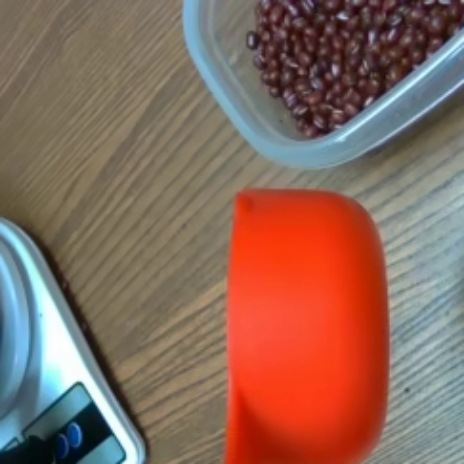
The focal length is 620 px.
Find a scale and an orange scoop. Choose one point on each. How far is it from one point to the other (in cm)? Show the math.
Scale: pixel (50, 400), depth ≈ 38.6 cm
Orange scoop: pixel (308, 352), depth ≈ 9.1 cm
Offset across the image ≈ 14.4 cm
Depth offset = 38.6 - 9.1 = 29.5 cm
Straight-line distance = sqrt(offset across the image^2 + depth offset^2) = sqrt(14.4^2 + 29.5^2) = 32.8 cm
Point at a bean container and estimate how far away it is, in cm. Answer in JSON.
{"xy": [270, 128], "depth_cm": 25.3}
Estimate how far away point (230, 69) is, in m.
0.266
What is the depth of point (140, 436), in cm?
37.9
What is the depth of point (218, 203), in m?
0.346
